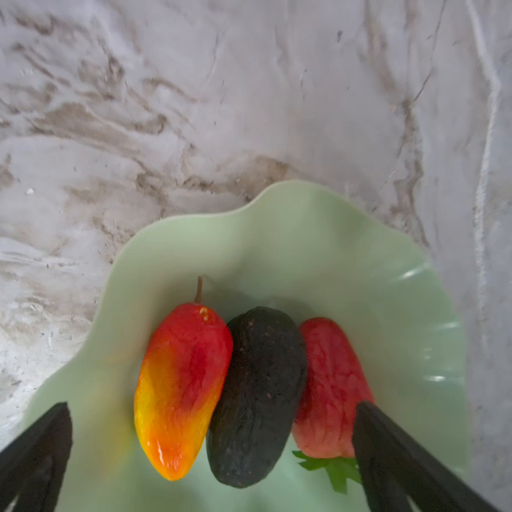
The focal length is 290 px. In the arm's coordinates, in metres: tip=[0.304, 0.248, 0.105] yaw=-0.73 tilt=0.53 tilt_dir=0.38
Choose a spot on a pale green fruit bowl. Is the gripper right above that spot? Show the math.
Pale green fruit bowl: pixel (295, 253)
Spot straight below the gripper: (190, 372)
Offset right in the image ≈ 0.061 m
Offset up in the image ≈ 0.050 m
Image right, in the arm's axes = (cos(yaw), sin(yaw)) = (cos(-0.73), sin(-0.73)) = (0.745, -0.667)
Image up, in the arm's axes = (-sin(yaw), cos(yaw)) = (0.667, 0.745)
Move = offset right * image right + offset up * image up = 0.061 * (0.745, -0.667) + 0.050 * (0.667, 0.745) = (0.079, -0.003) m
New position = tip + move = (0.304, 0.248) + (0.079, -0.003) = (0.383, 0.245) m
Length of the move = sqrt(0.079^2 + (-0.003)^2) = 0.079 m
Lined up (within 0.02 m)? 0.079 >= 0.02, so no
